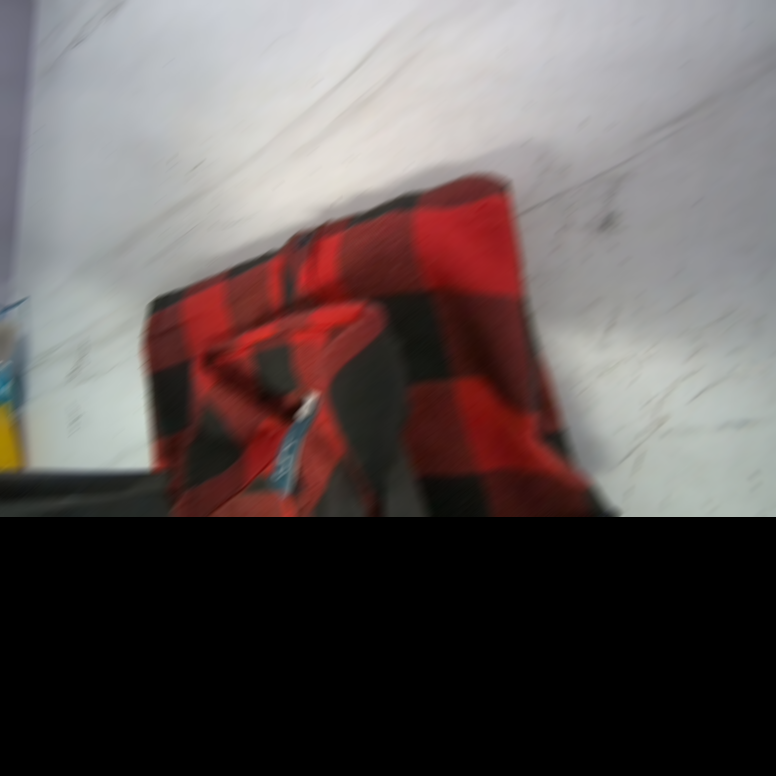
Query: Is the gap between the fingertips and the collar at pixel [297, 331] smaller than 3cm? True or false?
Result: False
